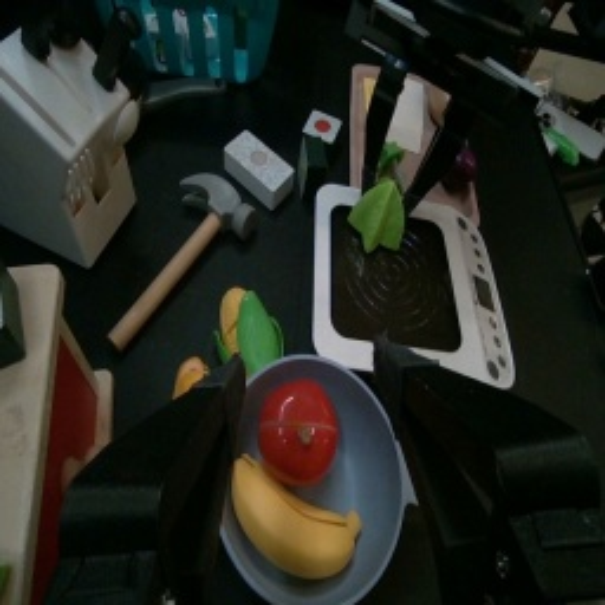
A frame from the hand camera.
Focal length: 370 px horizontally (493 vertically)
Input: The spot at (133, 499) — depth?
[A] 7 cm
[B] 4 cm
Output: A
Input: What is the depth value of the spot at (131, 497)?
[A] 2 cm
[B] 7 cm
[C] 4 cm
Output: B
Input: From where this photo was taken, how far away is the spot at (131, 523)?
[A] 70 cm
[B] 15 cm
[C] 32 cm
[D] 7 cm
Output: D
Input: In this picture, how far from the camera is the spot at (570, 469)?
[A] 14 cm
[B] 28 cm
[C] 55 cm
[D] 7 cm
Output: D
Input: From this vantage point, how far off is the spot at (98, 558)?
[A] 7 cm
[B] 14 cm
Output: A
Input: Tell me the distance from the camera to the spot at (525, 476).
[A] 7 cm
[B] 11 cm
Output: A
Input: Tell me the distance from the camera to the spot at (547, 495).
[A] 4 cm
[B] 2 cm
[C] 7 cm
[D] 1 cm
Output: C
